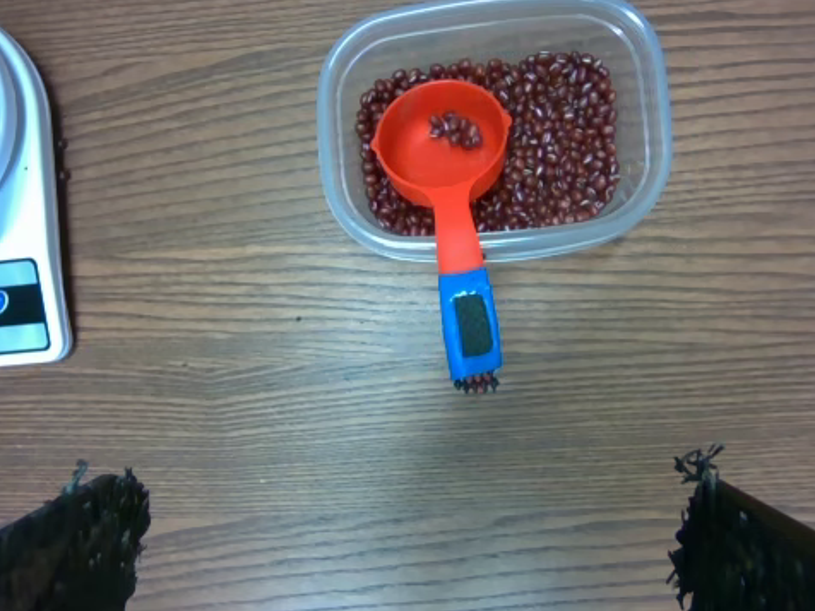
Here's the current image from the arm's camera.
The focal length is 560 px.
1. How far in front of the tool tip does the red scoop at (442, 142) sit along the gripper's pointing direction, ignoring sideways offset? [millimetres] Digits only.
234
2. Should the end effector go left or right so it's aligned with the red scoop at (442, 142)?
right
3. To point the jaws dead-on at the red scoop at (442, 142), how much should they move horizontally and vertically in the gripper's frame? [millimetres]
10 right, 25 up
